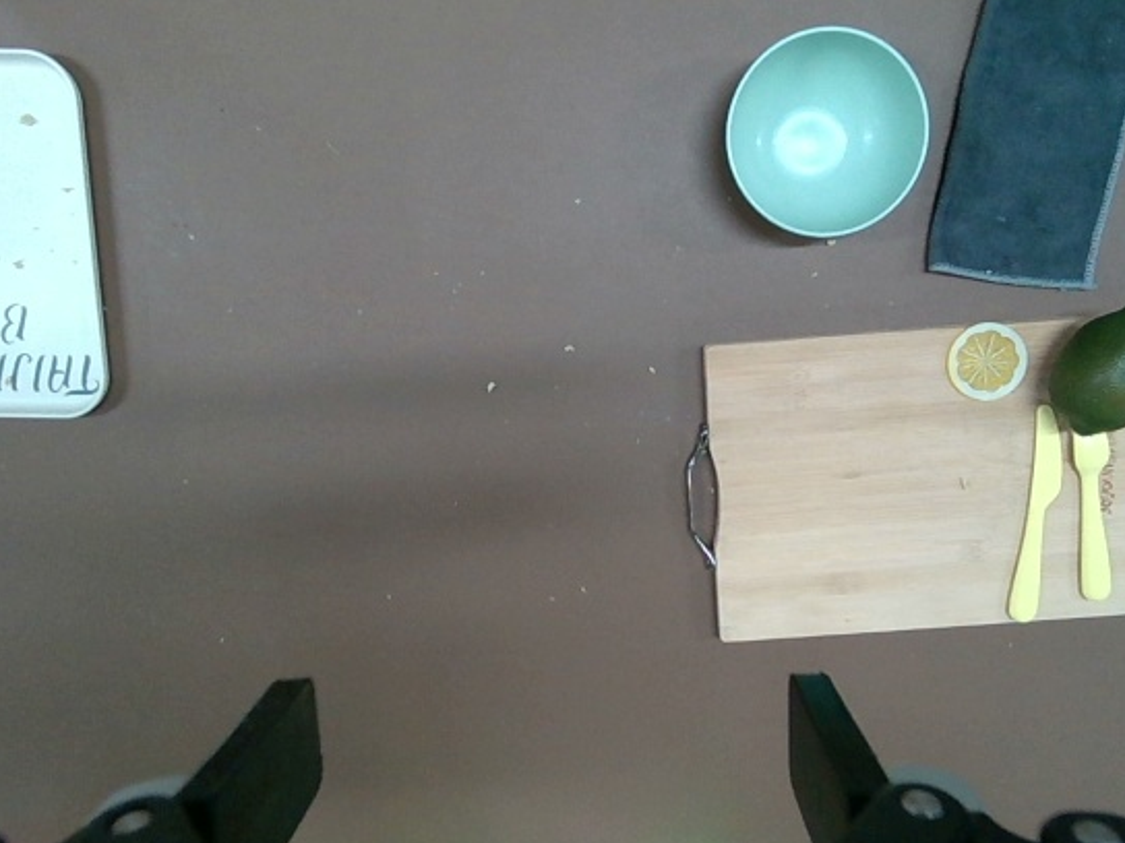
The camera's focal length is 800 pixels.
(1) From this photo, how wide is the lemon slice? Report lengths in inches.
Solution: 2.3
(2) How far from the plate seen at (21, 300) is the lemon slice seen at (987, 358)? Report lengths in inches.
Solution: 28.4
